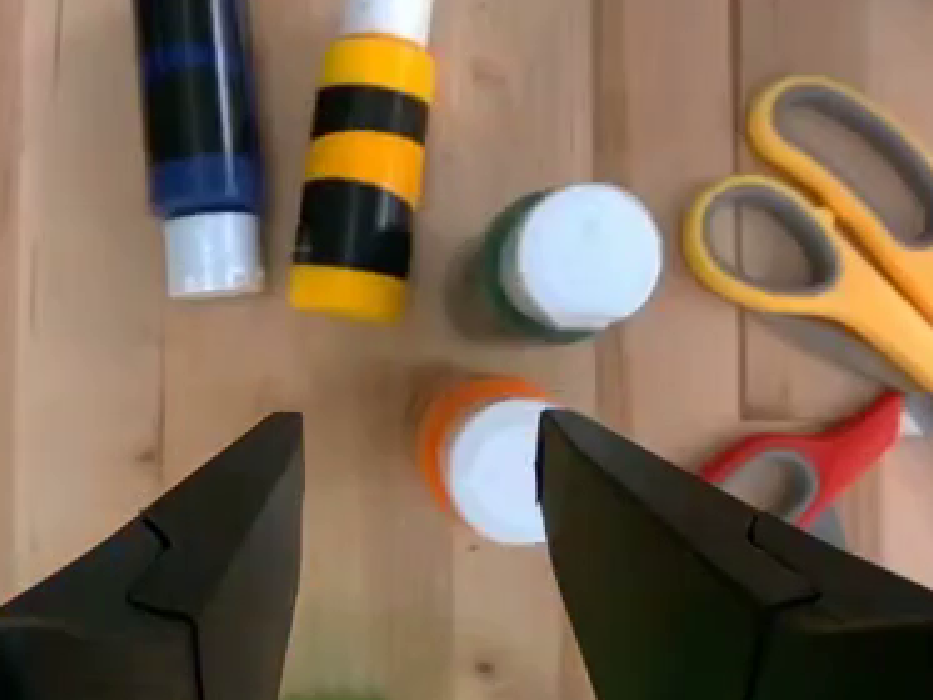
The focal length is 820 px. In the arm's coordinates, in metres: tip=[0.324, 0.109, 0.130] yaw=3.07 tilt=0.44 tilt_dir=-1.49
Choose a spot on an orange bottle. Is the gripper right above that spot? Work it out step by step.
Orange bottle: at (496, 461)
Spot straight below the gripper: (428, 433)
Gap right in the picture ~ 0.011 m
Gap up in the picture ~ -0.004 m
Picture right, in the arm's axes = (cos(yaw), sin(yaw)) = (cos(3.07), sin(3.07)) = (-0.997, 0.072)
Picture up, in the arm's axes = (-sin(yaw), cos(yaw)) = (-0.072, -0.997)
Move = gap right * picture right + gap up * picture up = 0.011 * (-0.997, 0.072) + (-0.004) * (-0.072, -0.997) = (-0.011, 0.005) m
New position = tip + move = (0.324, 0.109) + (-0.011, 0.005) = (0.313, 0.114) m
Distance to move = sqrt((-0.011)**2 + 0.005**2) = 0.012 m
Lined up (within 0.02 m)? 0.012 < 0.02, so yes
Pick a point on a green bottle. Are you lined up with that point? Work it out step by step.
Green bottle: at (566, 261)
Spot straight below the gripper: (428, 433)
Gap right in the picture ~ 0.025 m
Gap up in the picture ~ 0.032 m
Picture right, in the arm's axes = (cos(yaw), sin(yaw)) = (cos(3.07), sin(3.07)) = (-0.997, 0.072)
Picture up, in the arm's axes = (-sin(yaw), cos(yaw)) = (-0.072, -0.997)
Move = gap right * picture right + gap up * picture up = 0.025 * (-0.997, 0.072) + 0.032 * (-0.072, -0.997) = (-0.027, -0.030) m
New position = tip + move = (0.324, 0.109) + (-0.027, -0.030) = (0.297, 0.079) m
Distance to move = sqrt((-0.027)**2 + (-0.030)**2) = 0.040 m
Lined up (within 0.02 m)? 0.040 >= 0.02, so no
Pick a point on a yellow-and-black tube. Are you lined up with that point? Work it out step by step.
Yellow-and-black tube: at (366, 141)
Spot straight below the gripper: (428, 433)
Gap right in the picture ~ -0.016 m
Gap up in the picture ~ 0.074 m
Picture right, in the arm's axes = (cos(yaw), sin(yaw)) = (cos(3.07), sin(3.07)) = (-0.997, 0.072)
Picture up, in the arm's axes = (-sin(yaw), cos(yaw)) = (-0.072, -0.997)
Move = gap right * picture right + gap up * picture up = -0.016 * (-0.997, 0.072) + 0.074 * (-0.072, -0.997) = (0.011, -0.075) m
New position = tip + move = (0.324, 0.109) + (0.011, -0.075) = (0.335, 0.034) m
Distance to move = sqrt(0.011**2 + (-0.075)**2) = 0.076 m
Lined up (within 0.02 m)? 0.076 >= 0.02, so no
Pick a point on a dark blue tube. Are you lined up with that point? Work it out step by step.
Dark blue tube: at (198, 111)
Spot straight below the gripper: (428, 433)
Gap right in the picture ~ -0.061 m
Gap up in the picture ~ 0.082 m
Picture right, in the arm's axes = (cos(yaw), sin(yaw)) = (cos(3.07), sin(3.07)) = (-0.997, 0.072)
Picture up, in the arm's axes = (-sin(yaw), cos(yaw)) = (-0.072, -0.997)
Move = gap right * picture right + gap up * picture up = -0.061 * (-0.997, 0.072) + 0.082 * (-0.072, -0.997) = (0.055, -0.086) m
New position = tip + move = (0.324, 0.109) + (0.055, -0.086) = (0.379, 0.023) m
Distance to move = sqrt(0.055**2 + (-0.086)**2) = 0.102 m
Lined up (within 0.02 m)? 0.102 >= 0.02, so no
